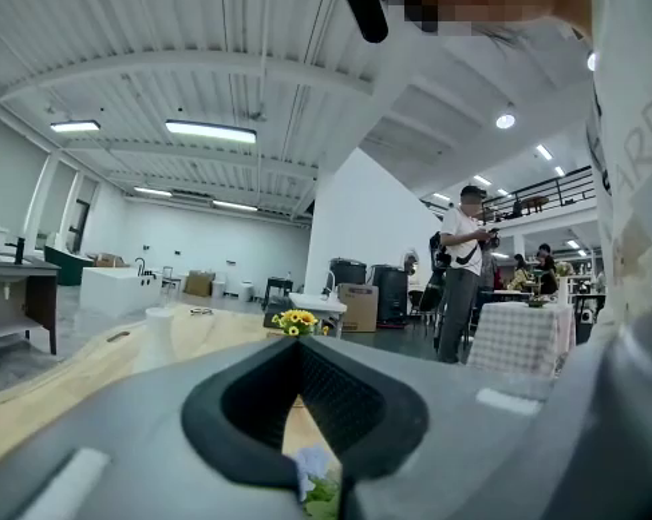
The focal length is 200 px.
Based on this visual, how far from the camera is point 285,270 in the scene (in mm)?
5392

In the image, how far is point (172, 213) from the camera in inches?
175.84

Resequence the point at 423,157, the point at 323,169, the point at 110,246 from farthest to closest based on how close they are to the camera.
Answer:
the point at 423,157 > the point at 110,246 > the point at 323,169

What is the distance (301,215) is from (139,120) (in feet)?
13.308

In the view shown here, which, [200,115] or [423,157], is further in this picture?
[423,157]

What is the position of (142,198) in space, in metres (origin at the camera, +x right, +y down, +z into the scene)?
(-5.020, -1.602, 4.036)

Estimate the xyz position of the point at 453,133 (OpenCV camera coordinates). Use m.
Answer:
(4.641, -4.277, 5.841)

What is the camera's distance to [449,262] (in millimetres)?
1752

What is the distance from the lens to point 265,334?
3.119ft

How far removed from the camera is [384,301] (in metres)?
3.395

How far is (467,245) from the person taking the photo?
1634 mm

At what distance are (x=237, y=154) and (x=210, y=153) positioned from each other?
480mm

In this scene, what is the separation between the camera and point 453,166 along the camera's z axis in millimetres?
7182

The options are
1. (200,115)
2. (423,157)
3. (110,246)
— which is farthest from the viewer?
(423,157)

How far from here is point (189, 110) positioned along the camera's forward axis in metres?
1.826

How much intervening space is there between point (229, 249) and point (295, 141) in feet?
11.682

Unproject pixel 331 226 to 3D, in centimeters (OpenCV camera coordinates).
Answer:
(9.6, -55.7, 335.8)

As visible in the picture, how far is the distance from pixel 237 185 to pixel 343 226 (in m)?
2.848

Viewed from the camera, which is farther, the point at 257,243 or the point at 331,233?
the point at 257,243

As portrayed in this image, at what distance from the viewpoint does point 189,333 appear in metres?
0.723

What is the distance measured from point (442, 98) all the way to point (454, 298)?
6.185 meters

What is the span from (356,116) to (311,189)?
6.957 ft
